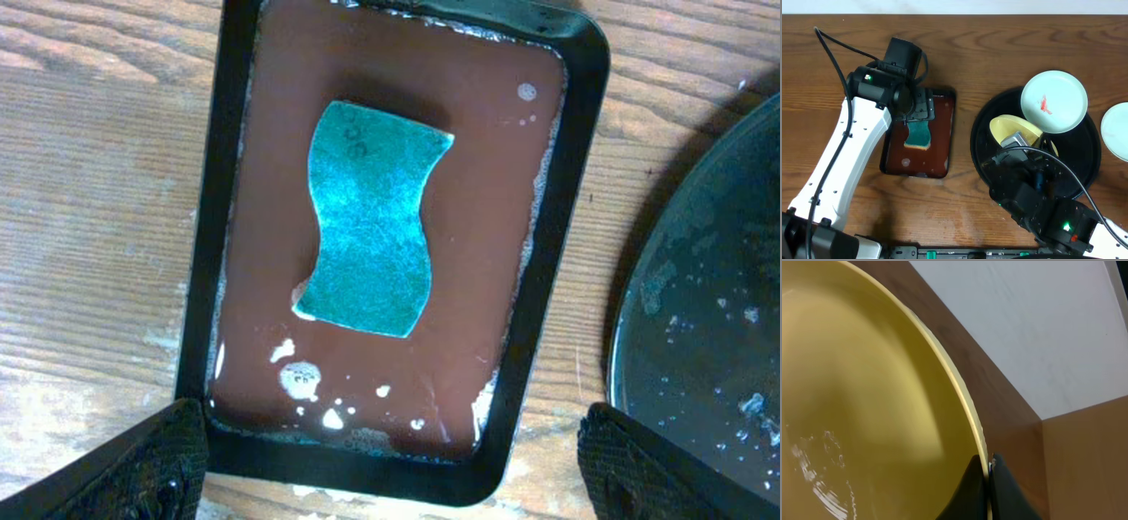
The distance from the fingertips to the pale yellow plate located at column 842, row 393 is nine centimetres.
